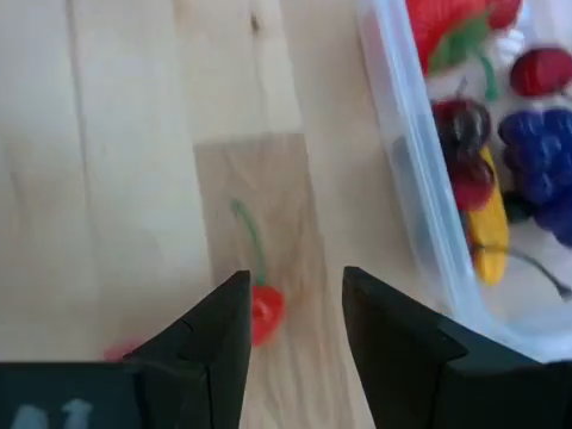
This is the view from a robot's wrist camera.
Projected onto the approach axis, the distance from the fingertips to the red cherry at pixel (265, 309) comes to 2 cm.
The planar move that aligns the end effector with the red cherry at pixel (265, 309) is 1 cm left and 2 cm down.
